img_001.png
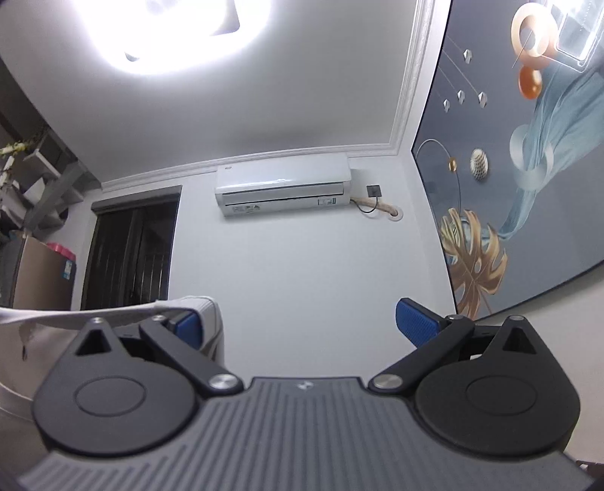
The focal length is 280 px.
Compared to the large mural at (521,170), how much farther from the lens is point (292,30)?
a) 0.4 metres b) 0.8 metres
a) 0.4 metres
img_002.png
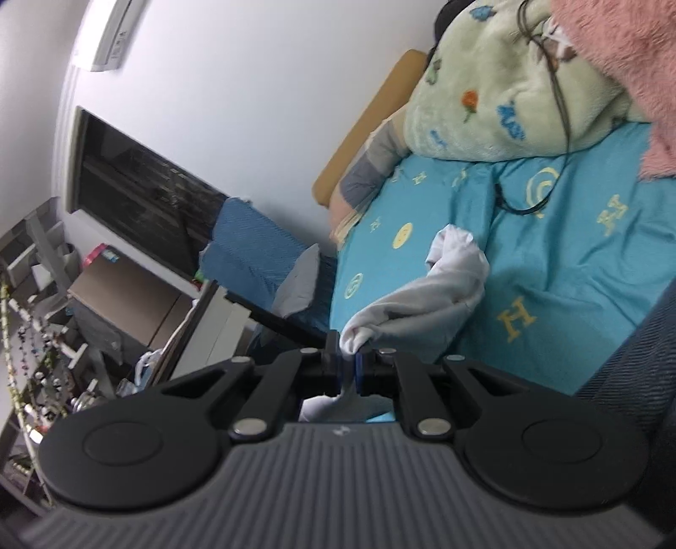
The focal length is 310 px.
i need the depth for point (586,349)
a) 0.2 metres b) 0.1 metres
a) 0.2 metres
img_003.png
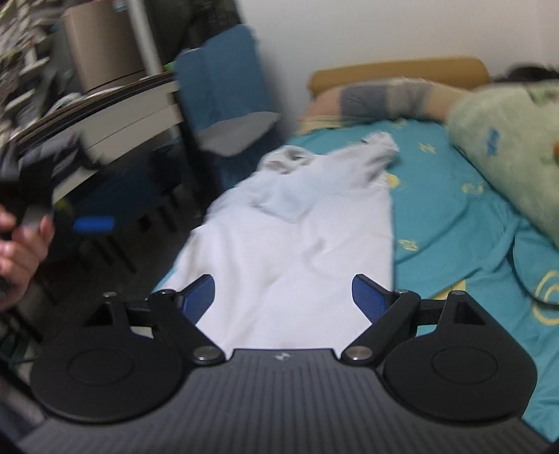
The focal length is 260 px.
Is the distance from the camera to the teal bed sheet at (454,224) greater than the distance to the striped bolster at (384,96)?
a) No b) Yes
a) No
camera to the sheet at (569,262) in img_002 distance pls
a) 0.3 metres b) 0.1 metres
a) 0.3 metres
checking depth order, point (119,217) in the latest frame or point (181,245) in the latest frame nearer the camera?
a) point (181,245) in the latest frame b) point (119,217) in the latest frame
b) point (119,217) in the latest frame
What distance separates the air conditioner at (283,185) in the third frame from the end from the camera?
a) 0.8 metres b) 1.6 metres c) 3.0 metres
b) 1.6 metres
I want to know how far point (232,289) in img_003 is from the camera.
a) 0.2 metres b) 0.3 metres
b) 0.3 metres
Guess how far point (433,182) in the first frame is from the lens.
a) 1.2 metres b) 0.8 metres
a) 1.2 metres
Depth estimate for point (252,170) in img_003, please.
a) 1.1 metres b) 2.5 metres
a) 1.1 metres
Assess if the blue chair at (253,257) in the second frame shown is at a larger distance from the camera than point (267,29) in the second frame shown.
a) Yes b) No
a) Yes
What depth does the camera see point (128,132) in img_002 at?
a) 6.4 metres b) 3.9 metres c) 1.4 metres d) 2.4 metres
c) 1.4 metres
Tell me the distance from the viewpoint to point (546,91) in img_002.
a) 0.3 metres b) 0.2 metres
a) 0.3 metres
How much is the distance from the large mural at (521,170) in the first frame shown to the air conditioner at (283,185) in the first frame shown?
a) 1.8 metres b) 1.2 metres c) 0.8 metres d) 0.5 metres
b) 1.2 metres
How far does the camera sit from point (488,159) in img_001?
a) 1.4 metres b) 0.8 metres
b) 0.8 metres
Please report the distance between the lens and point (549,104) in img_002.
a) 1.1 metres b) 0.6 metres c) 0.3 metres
c) 0.3 metres
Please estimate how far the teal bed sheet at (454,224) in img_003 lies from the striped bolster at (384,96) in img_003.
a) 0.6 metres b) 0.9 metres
a) 0.6 metres
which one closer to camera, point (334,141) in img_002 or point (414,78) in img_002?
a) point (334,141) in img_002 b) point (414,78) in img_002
b) point (414,78) in img_002
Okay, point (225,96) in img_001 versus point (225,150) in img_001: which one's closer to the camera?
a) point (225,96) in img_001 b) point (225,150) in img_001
a) point (225,96) in img_001
